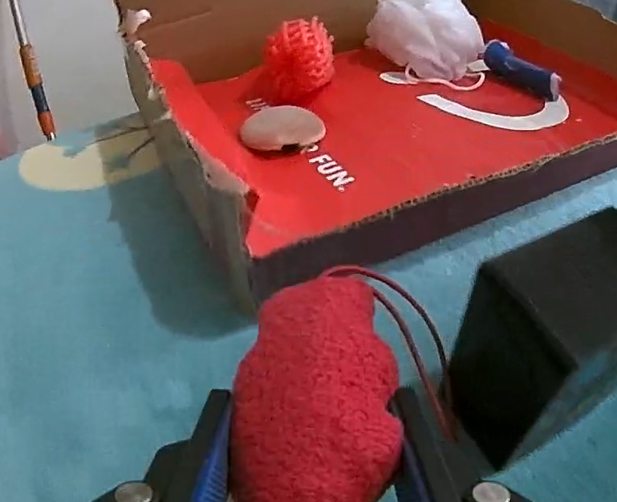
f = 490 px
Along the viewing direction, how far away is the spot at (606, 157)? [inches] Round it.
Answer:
~10 inches
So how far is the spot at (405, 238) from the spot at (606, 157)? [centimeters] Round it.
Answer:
~15 centimeters
